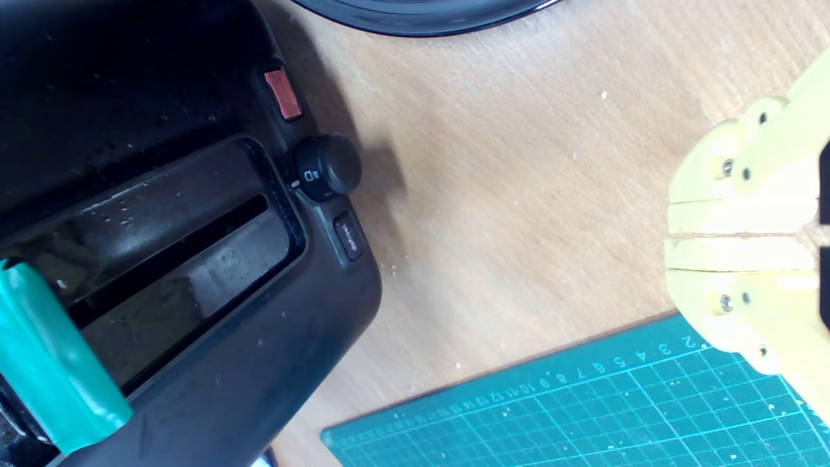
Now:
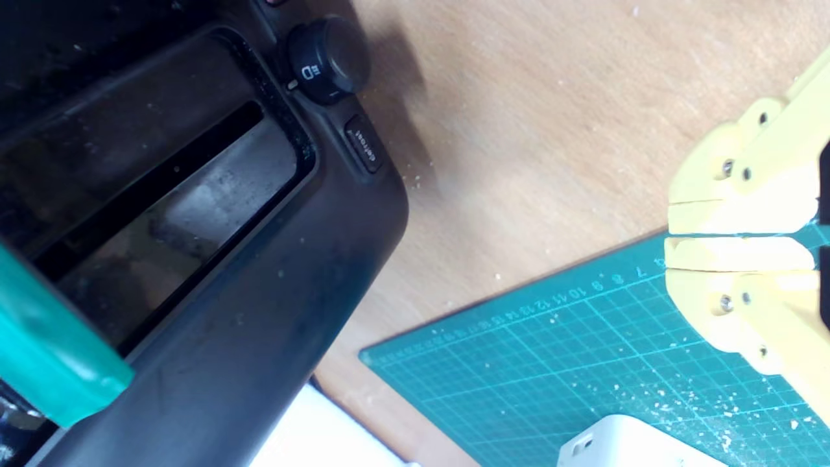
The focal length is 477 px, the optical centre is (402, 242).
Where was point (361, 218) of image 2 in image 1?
[338, 299]
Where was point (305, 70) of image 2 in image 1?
[307, 173]
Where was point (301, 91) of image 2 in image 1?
[302, 189]
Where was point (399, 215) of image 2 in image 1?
[373, 298]
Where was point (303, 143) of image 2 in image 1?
[296, 231]
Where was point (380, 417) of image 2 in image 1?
out of view
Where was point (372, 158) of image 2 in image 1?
[354, 248]
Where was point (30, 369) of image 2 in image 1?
[52, 400]
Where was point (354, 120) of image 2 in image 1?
[342, 216]
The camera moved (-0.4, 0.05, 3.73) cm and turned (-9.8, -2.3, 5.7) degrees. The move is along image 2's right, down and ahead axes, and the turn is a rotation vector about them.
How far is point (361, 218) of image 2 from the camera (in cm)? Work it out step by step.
Match in image 1: (338, 299)
Lens distortion: small
Corrected for the turn = (338, 299) rotated by (9.8, 2.3, -5.7) degrees = (360, 222)
Disparity in y = 222 − 218 = 4 px, too small to triangulate
Depth by eye ≈ 24.9 cm
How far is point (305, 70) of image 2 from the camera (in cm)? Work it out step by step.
Match in image 1: (307, 173)
Lens distortion: small
Corrected for the turn = (307, 173) rotated by (9.8, 2.3, -5.7) degrees = (313, 97)
Disparity in y = 97 − 70 = 27 px
Pixels from centre = 97 − 242 = -145 px
Depth = (focal length × move down − pixels from centre × move ahead) ÷ disparity = (477 × 0.05 − (-145) × 3.73) ÷ 27 = (23.85 − (-540.85)) ÷ 27 = 564.7 ÷ 27 = 20.9 cm
